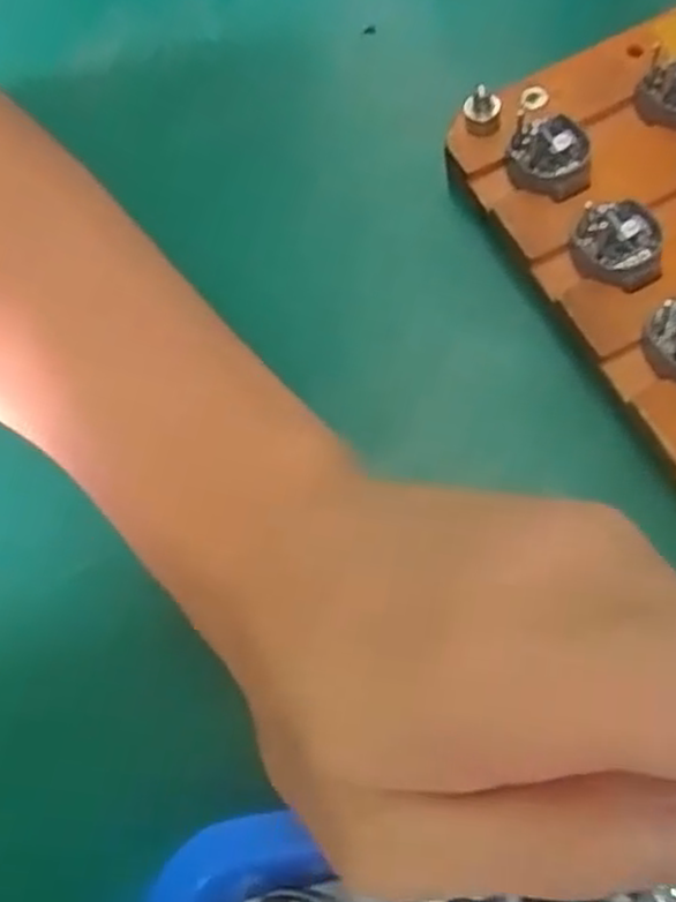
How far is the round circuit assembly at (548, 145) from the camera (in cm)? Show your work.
Endpoints: (508, 148), (589, 147)
Real size ≈ 2.6 cm
Apparent size = √((589 - 508)² + (148 - 147)²) = 81 px
Focal length ≈ 840 px
Depth = focal length × real size / apparent size = 840 × 2.6 / 81 = 27.0 cm
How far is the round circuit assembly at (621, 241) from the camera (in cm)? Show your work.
Endpoints: (571, 239), (661, 239)
Real size ≈ 2.7 cm
Apparent size = 661 - 571 = 90 px
Depth = focal length × real size / apparent size = 840 × 2.7 / 90 = 25.2 cm
